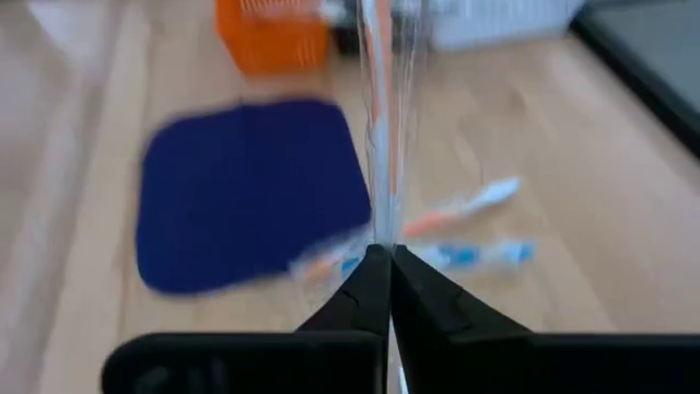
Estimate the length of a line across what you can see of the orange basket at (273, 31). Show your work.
Actual size ≈ 10.3 cm
Edge pixels: (221, 37), (327, 37)
Size in the image = 327 - 221 = 106 px
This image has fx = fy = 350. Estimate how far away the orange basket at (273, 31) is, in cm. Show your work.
Distance = focal length × actual size / size in the image = 350 × 10.3 / 106 = 34.0 cm
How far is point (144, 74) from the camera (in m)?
0.386
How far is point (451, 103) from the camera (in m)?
0.356
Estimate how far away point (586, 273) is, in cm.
25.6
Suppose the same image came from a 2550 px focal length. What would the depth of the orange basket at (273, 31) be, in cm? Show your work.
Distance = focal length × actual size / size in the image = 2550 × 10.3 / 106 = 247.8 cm
